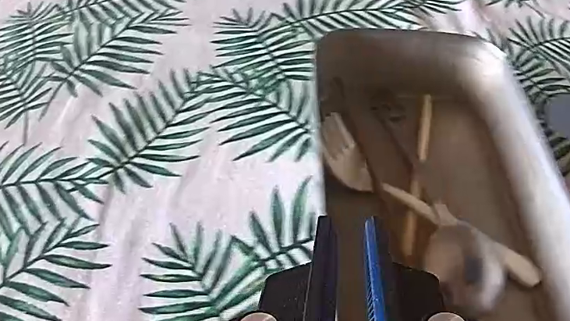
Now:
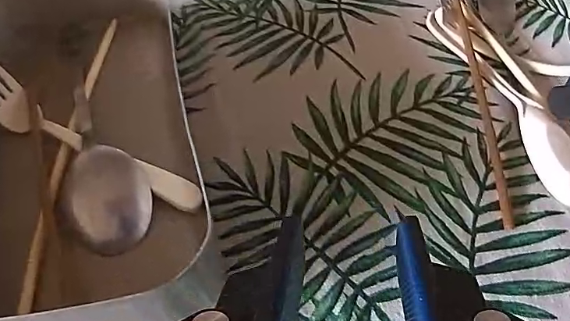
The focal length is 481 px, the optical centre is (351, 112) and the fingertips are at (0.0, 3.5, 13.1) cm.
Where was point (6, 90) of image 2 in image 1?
[343, 145]
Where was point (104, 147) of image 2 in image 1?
[458, 220]
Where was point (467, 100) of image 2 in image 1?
out of view
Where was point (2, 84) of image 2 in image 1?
[341, 139]
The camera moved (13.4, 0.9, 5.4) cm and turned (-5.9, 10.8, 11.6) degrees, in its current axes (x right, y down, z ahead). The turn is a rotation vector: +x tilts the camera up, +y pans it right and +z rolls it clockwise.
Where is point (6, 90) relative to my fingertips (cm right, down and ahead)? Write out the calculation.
In image 1: (343, 145)
Lens distortion: too large to triangulate
Depth ≈ 21.1 cm
Right of the camera ≈ -18.7 cm
Down from the camera ≈ -1.2 cm
Offset = (right, down, depth) - fingertips = (-18.7, -1.2, 21.1) - (0.0, 3.5, 13.1) = (-18.7, -4.7, 8.0) cm
Between the fingers? no
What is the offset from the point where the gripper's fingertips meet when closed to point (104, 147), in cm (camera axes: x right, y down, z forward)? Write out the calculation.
In image 1: (458, 220)
Lens distortion: too large to triangulate
Depth ≈ 20.8 cm
Right of the camera ≈ -11.8 cm
Down from the camera ≈ 1.7 cm
Offset = (right, down, depth) - fingertips = (-11.8, 1.7, 20.8) - (0.0, 3.5, 13.1) = (-11.8, -1.8, 7.7) cm
Between the fingers? no
